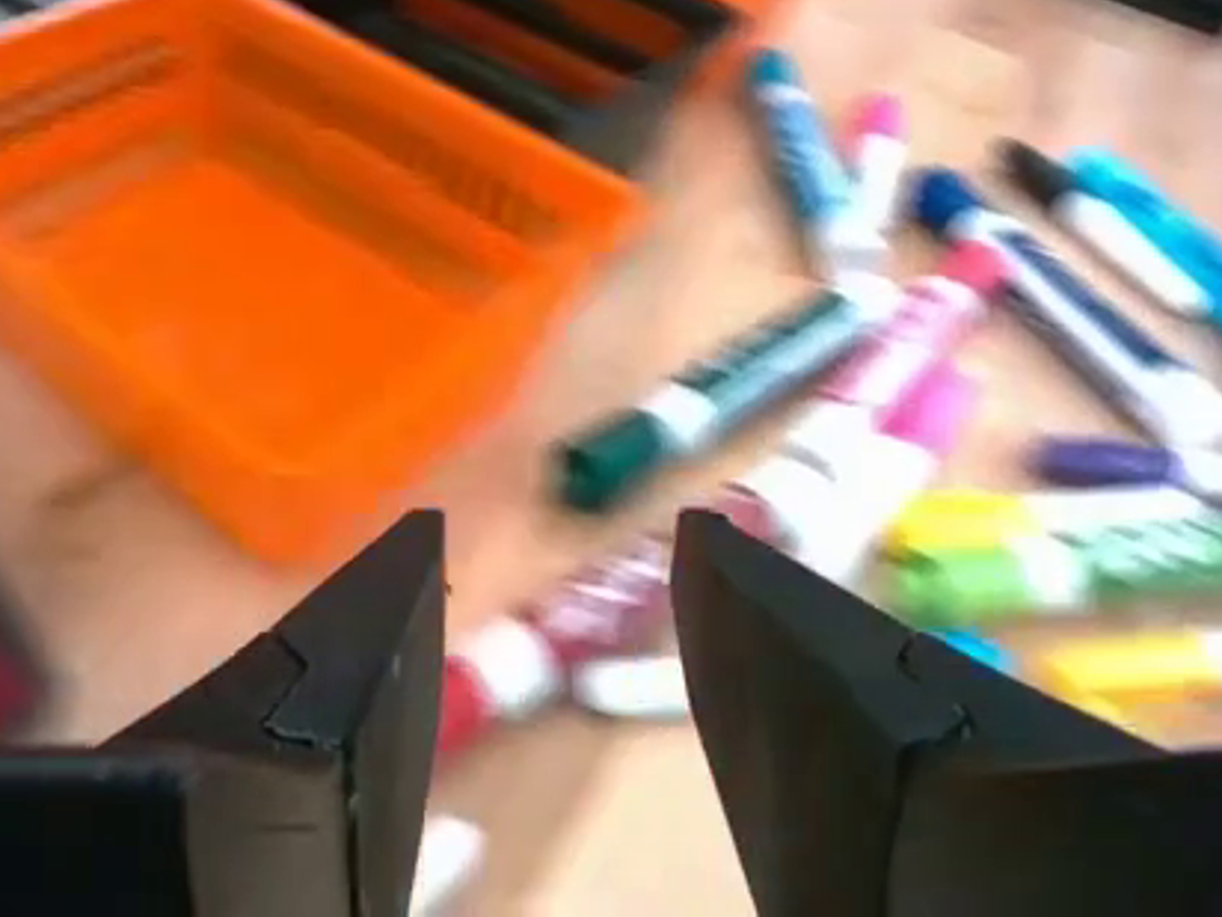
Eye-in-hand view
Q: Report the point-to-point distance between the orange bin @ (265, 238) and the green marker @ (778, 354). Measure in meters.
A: 0.144
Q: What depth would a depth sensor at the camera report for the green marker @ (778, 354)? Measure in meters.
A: 0.246
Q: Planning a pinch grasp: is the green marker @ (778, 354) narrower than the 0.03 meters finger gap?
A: yes
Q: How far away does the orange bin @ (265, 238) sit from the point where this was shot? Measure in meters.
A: 0.273
